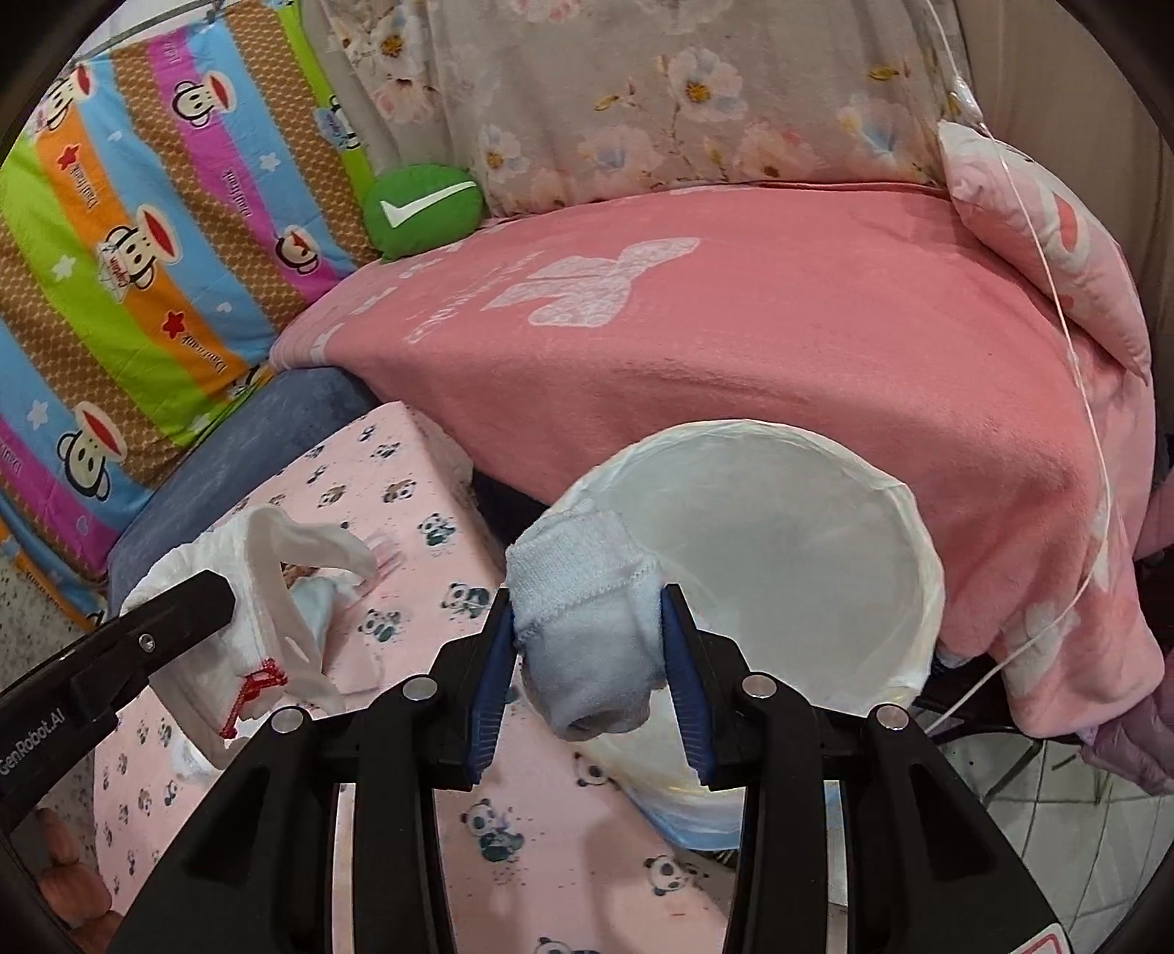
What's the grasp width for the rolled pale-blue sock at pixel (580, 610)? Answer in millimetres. 35 mm
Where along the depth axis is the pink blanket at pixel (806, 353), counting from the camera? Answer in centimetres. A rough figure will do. 31 cm
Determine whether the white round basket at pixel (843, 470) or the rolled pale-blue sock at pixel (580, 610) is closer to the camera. the rolled pale-blue sock
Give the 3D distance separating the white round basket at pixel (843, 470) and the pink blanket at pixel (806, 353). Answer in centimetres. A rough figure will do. 11 cm
